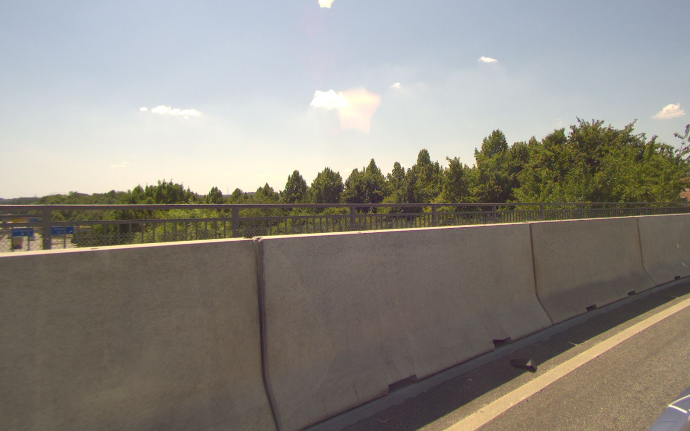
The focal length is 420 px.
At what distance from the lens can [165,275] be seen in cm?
2369

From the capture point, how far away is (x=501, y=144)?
138ft

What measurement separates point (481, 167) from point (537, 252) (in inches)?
1425

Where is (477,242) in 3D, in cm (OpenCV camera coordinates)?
(131, 26, 414)

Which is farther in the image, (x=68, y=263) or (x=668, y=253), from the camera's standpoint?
(x=668, y=253)

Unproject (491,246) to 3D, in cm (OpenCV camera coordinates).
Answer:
(149, 30, 426)

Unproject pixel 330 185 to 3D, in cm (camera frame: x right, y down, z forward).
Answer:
(-237, -469, 6854)

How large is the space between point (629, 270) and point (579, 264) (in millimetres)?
1648

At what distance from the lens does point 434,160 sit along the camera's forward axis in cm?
5203

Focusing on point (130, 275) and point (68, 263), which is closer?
point (68, 263)

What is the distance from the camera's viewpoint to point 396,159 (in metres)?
65.3

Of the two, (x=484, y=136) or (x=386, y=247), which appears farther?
(x=484, y=136)

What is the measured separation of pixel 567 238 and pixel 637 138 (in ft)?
89.3

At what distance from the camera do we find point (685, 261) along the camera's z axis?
7.79 meters

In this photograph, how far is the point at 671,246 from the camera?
7.71 meters

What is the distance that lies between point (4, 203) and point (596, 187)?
18.4 m

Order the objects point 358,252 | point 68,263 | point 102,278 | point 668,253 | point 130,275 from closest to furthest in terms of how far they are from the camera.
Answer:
point 68,263 → point 668,253 → point 130,275 → point 358,252 → point 102,278

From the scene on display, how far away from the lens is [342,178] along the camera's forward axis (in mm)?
71197

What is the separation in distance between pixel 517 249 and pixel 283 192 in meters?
75.6

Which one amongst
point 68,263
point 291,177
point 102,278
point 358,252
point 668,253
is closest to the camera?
point 68,263

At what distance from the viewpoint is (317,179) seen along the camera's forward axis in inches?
2750

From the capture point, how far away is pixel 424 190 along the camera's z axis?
46500mm

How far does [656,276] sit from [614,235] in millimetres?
1419
